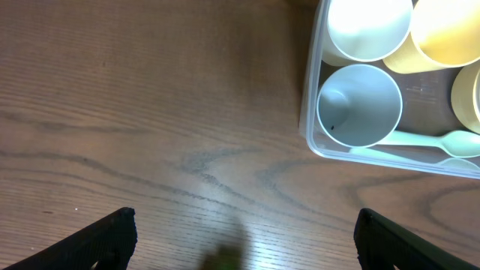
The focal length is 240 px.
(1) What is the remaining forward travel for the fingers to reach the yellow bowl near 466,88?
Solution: Roughly 19.6 centimeters ahead of the tips.
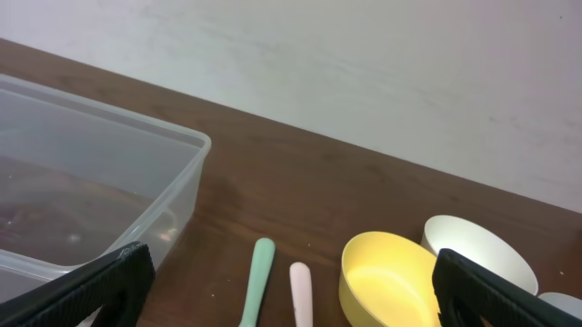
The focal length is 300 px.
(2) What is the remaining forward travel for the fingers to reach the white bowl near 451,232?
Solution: Roughly 24.2 centimeters ahead of the tips.
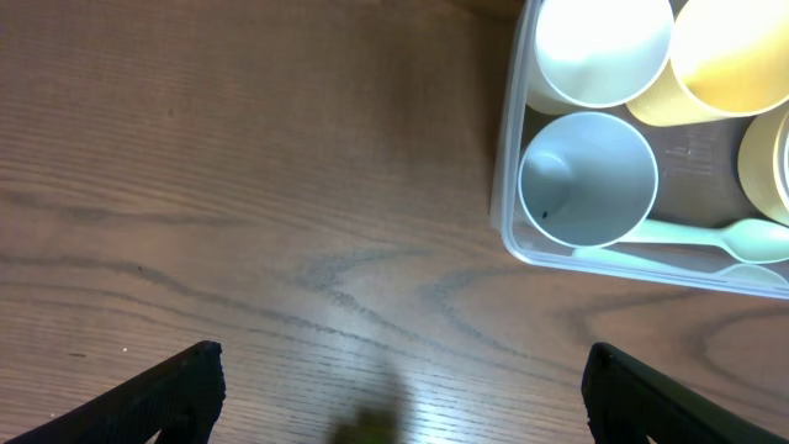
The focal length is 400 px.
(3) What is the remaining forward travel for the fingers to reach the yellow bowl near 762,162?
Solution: Roughly 18.9 centimeters ahead of the tips.
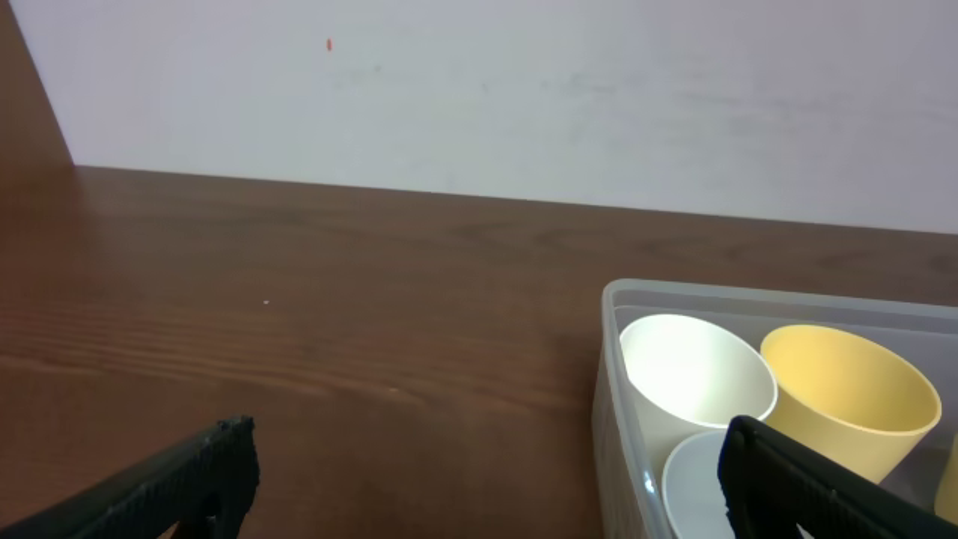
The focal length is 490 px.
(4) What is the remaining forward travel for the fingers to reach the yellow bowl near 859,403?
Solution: Roughly 12.7 centimeters ahead of the tips.
